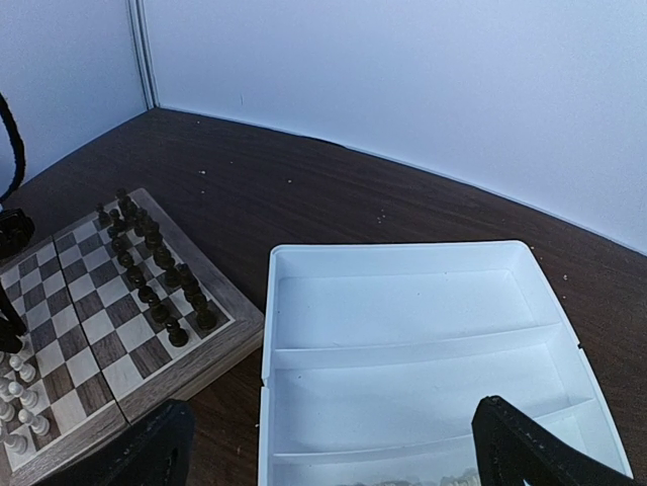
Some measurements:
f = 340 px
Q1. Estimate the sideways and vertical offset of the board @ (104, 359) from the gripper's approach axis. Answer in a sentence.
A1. The sideways and vertical offset from the gripper's axis to the board @ (104, 359) is 18.9 cm to the left and 9.8 cm down.

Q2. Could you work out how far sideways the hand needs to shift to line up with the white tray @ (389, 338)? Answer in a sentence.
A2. The lateral move that lines the hand up with the white tray is 5.2 cm to the right.

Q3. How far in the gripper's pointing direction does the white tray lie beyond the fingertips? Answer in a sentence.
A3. Ignoring sideways offset, the white tray is ahead of the fingertips along the tool axis by 17.0 cm.

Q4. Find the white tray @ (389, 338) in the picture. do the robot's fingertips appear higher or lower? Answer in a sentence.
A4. In the picture, the robot's fingertips appear lower than the white tray @ (389, 338).

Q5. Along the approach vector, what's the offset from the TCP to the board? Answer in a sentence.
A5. The forward distance from the fingertips along the approach axis to the board is 11.0 cm.

